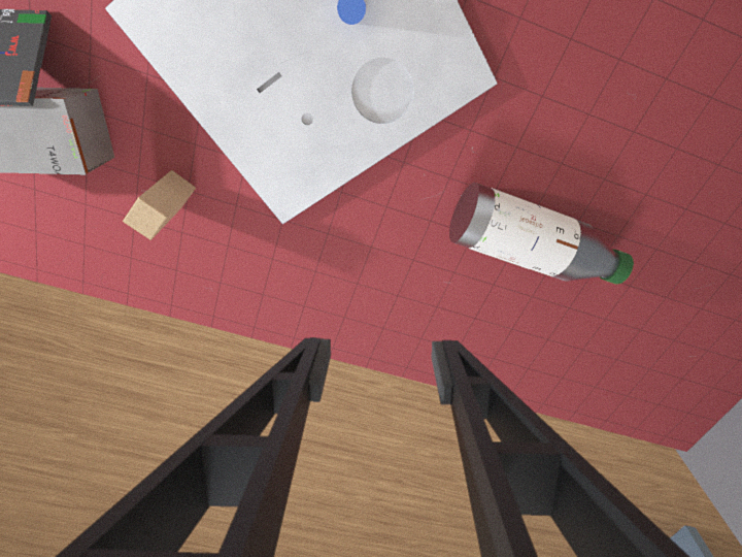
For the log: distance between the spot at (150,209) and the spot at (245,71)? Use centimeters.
13
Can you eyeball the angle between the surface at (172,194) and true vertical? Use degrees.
0
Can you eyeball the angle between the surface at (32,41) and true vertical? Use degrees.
47
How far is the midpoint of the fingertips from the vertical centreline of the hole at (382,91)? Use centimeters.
1
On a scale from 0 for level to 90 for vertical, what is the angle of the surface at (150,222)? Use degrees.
0
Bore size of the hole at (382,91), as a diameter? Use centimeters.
5
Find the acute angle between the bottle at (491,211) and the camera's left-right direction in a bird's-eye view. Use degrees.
20
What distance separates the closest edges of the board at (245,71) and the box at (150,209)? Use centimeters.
5
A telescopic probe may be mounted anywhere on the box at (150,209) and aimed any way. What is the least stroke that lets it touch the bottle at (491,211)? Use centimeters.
23
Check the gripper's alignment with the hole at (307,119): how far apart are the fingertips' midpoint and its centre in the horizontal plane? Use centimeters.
6
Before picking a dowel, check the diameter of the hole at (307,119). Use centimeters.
1
